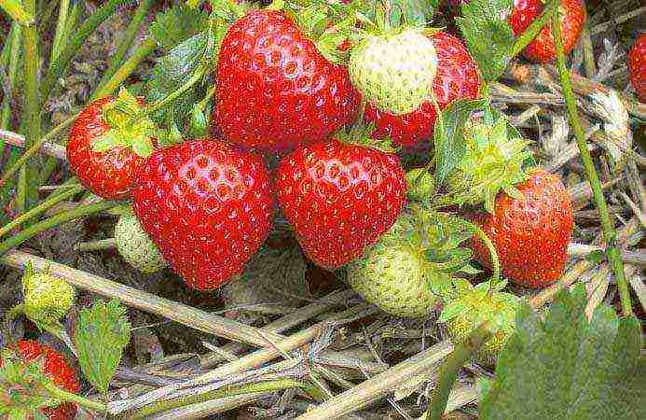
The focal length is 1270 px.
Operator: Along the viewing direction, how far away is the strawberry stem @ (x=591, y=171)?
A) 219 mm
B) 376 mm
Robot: B
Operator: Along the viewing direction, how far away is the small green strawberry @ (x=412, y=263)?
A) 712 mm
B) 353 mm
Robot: B
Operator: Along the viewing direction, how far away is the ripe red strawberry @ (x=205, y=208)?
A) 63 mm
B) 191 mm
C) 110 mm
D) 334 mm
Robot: D
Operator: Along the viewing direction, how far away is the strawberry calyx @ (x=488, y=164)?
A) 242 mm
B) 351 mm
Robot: B
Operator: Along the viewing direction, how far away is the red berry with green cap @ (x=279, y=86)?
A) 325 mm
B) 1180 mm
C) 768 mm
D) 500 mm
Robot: A
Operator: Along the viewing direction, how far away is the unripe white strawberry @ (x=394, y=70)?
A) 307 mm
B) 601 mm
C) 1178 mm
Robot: A
